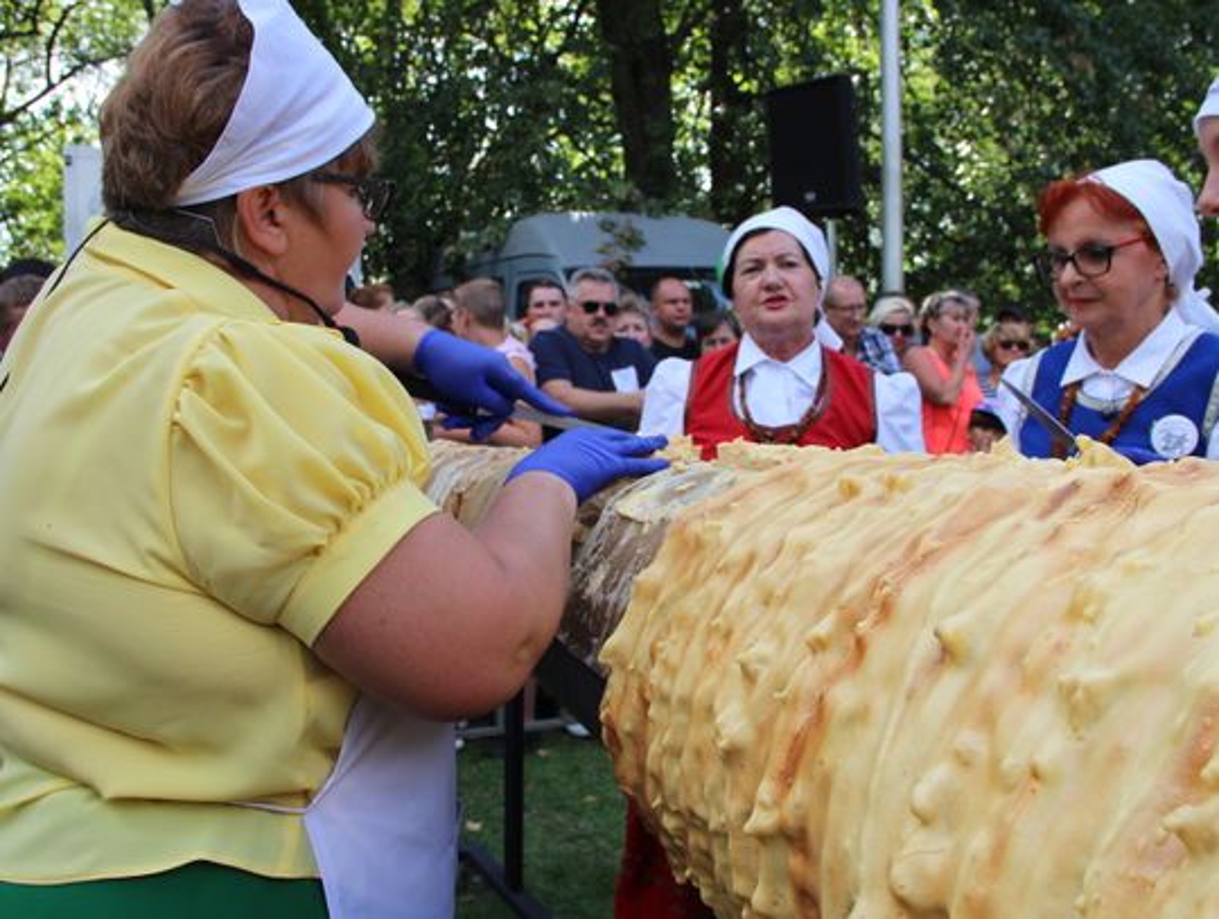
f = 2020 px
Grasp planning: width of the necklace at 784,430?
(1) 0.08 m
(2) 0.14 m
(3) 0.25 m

(2) 0.14 m

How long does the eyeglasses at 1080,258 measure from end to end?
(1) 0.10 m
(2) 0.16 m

(2) 0.16 m

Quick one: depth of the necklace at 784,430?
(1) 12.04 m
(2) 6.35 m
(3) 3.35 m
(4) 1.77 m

(3) 3.35 m

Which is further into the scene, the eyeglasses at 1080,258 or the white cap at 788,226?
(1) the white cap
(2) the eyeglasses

(1) the white cap

